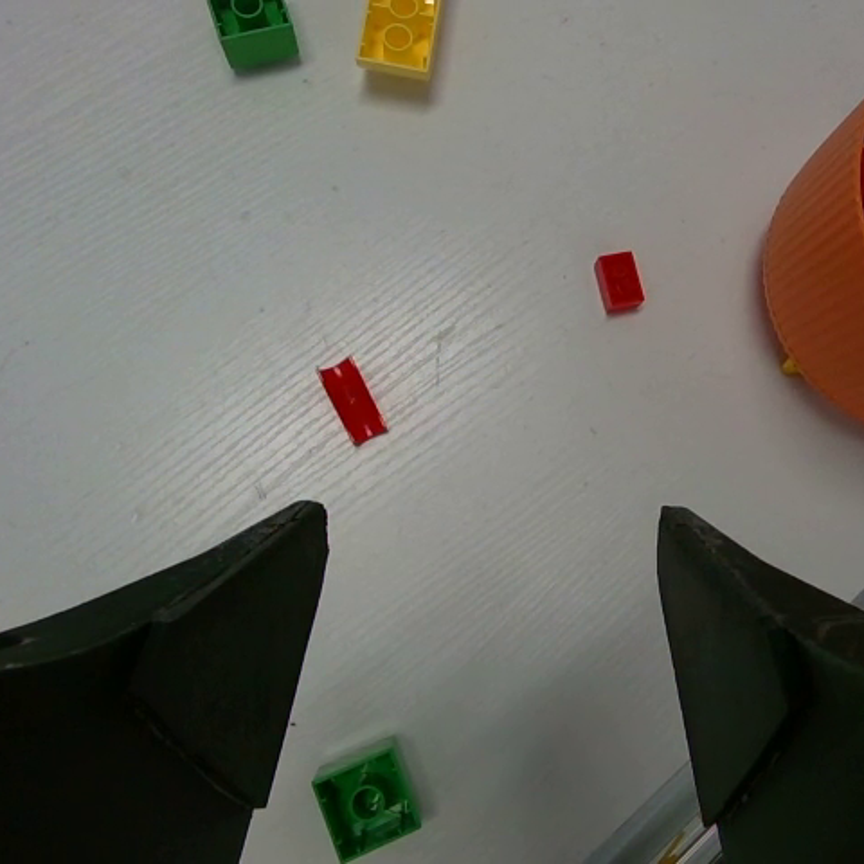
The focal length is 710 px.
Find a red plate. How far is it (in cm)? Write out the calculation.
Pixel: (351, 400)
Edge pixels: (335, 365), (371, 437)
Apparent size = √((371 − 335)² + (437 − 365)²) = 80 px
Actual size ≈ 3.3 cm
Distance from the camera = focal length × actual size ÷ apparent size = 710 × 3.3 ÷ 80 = 29.3 cm
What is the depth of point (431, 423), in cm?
30.5
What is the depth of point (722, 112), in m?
0.345
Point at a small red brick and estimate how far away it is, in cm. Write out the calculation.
Pixel: (618, 281)
Edge pixels: (610, 252), (627, 311)
Apparent size = √((627 − 610)² + (311 − 252)²) = 61 px
Actual size ≈ 2.8 cm
Distance from the camera = focal length × actual size ÷ apparent size = 710 × 2.8 ÷ 61 = 32.6 cm
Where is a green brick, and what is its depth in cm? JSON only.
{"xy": [368, 800], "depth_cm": 26.5}
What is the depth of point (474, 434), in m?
0.306
